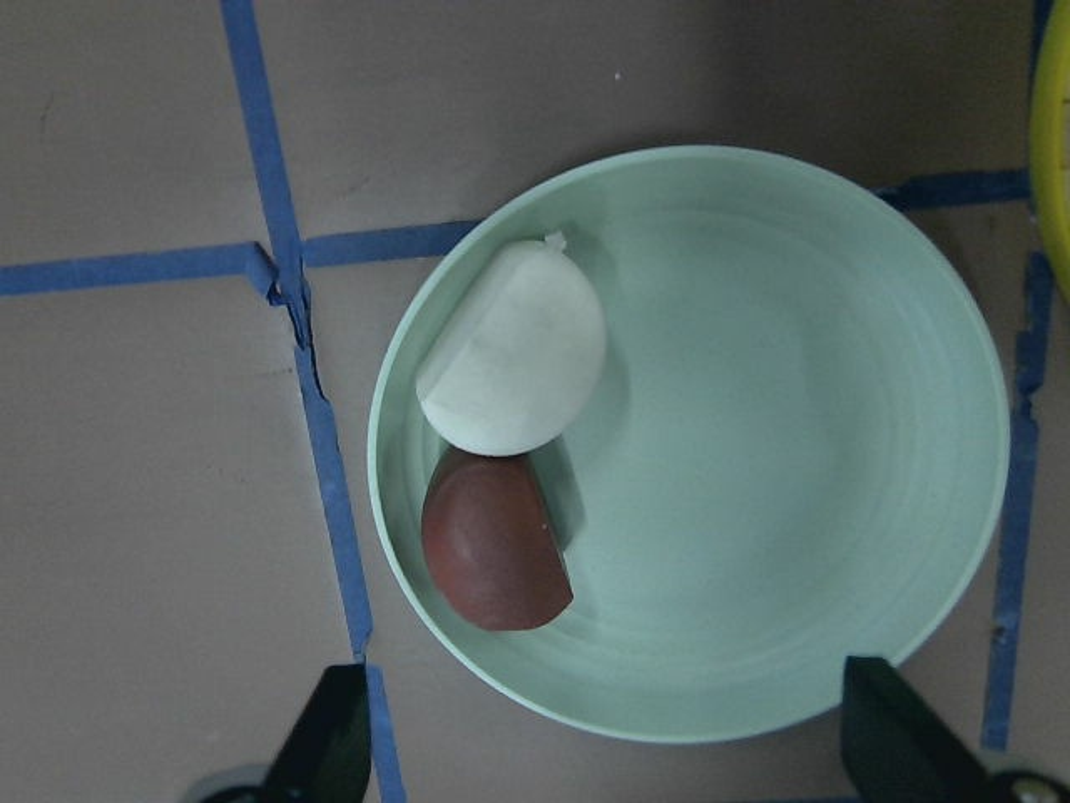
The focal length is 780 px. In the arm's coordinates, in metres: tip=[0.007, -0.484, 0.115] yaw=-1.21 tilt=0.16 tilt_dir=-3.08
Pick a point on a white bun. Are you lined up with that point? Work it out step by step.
White bun: pixel (512, 360)
Spot straight below the gripper: (592, 481)
Gap right in the picture ≈ -0.023 m
Gap up in the picture ≈ 0.052 m
Picture right, in the arm's axes = (cos(yaw), sin(yaw)) = (cos(-1.21), sin(-1.21)) = (0.353, -0.936)
Picture up, in the arm's axes = (-sin(yaw), cos(yaw)) = (0.936, 0.353)
Move = gap right × picture right + gap up × picture up = -0.023 × (0.353, -0.936) + 0.052 × (0.936, 0.353) = (0.041, 0.040) m
Goal = tip + move = (0.007, -0.484) + (0.041, 0.040) = (0.048, -0.444) m
Length of the move = √(0.041² + 0.040²) = 0.057 m
Lined up (within 0.02 m)? 0.057 ≥ 0.02, so no
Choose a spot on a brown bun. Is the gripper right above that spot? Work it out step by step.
Brown bun: pixel (494, 544)
Spot straight below the gripper: (592, 481)
Gap right in the picture ≈ -0.031 m
Gap up in the picture ≈ -0.005 m
Picture right, in the arm's axes = (cos(yaw), sin(yaw)) = (cos(-1.21), sin(-1.21)) = (0.353, -0.936)
Picture up, in the arm's axes = (-sin(yaw), cos(yaw)) = (0.936, 0.353)
Move = gap right × picture right + gap up × picture up = -0.031 × (0.353, -0.936) + (-0.005) × (0.936, 0.353) = (-0.016, 0.027) m
Goal = tip + move = (0.007, -0.484) + (-0.016, 0.027) = (-0.009, -0.457) m
Length of the move = √((-0.016)² + 0.027²) = 0.031 m
Lined up (within 0.02 m)? 0.031 ≥ 0.02, so no
